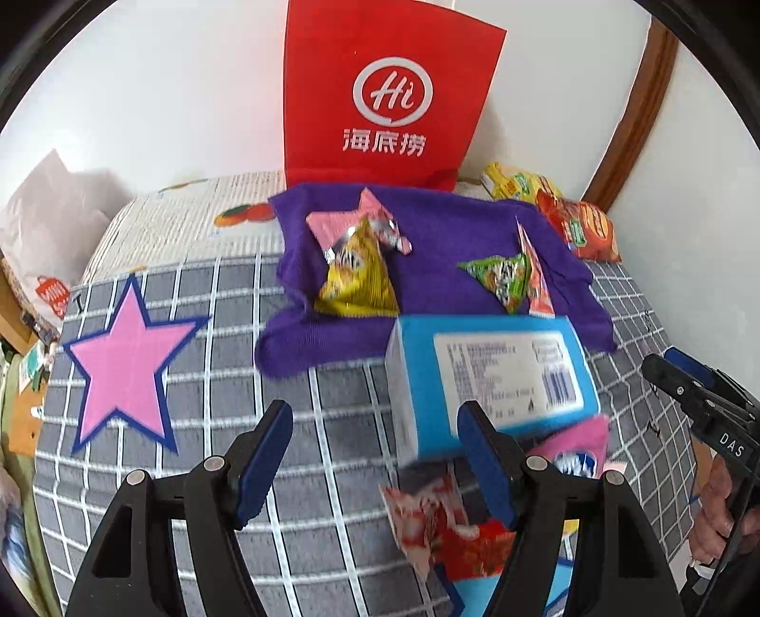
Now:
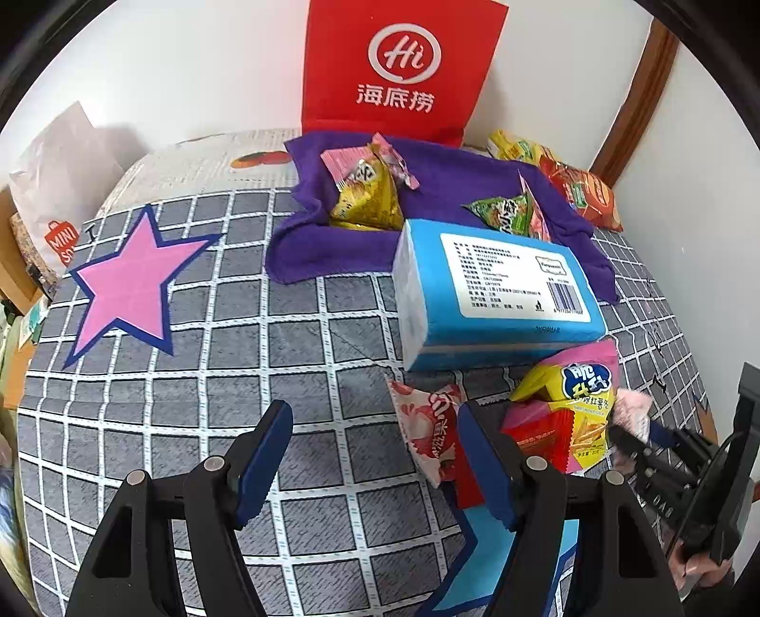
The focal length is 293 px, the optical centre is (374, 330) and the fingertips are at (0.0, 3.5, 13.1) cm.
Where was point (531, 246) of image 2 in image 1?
[528, 329]
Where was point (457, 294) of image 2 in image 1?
[448, 411]
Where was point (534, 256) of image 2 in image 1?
[530, 343]
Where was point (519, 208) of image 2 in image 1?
[516, 271]
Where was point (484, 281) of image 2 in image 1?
[476, 389]
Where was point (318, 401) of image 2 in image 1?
[318, 499]
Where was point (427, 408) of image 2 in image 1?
[418, 513]
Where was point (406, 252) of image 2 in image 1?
[397, 356]
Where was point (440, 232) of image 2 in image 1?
[432, 333]
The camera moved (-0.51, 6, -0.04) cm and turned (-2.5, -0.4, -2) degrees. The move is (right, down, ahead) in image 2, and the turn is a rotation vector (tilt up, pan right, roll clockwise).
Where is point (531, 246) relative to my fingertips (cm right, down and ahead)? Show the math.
Same point in image 1: (528, 329)
Lens distortion: too large to triangulate
Depth by eye ≈ 19.5 cm
Right of the camera ≈ 12.0 cm
Down from the camera ≈ -6.4 cm
Offset = (right, down, depth) - fingertips = (12.0, -6.4, 19.5) - (0.0, 3.5, 13.1) = (12.0, -9.9, 6.4) cm
If I closed now, would that point be between the fingertips? no
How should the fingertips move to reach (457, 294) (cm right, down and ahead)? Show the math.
Same point in image 1: (448, 411)
Lens distortion: small
Without the rotation = (448, 411) rotated by (2.5, 0.4, 2) degrees = (447, 400)
Disparity in y = 400 - 294 = 106 px
Pixels from centre = 400 - 330 = 70 px
Depth = (focal length × move down - pixels from centre × move ahead) / disparity = (293 × 6 - 70 × (-0.04)) / 106 = (1758 - (-2.8)) / 106 = 1760.8 / 106 = 16.6 cm
Right of the camera = (x - centre x) × depth / focal length = (457 - 374) × 16.6 / 293 = 4.7 cm
Down from the camera = (y - centre y) × depth / focal length = (294 - 330) × 16.6 / 293 = -2.0 cm
Offset = (right, down, depth) - fingertips = (4.7, -2.0, 16.6) - (0.0, 3.5, 13.1) = (4.7, -5.5, 3.5) cm
If I closed now, would that point be between the fingertips? no
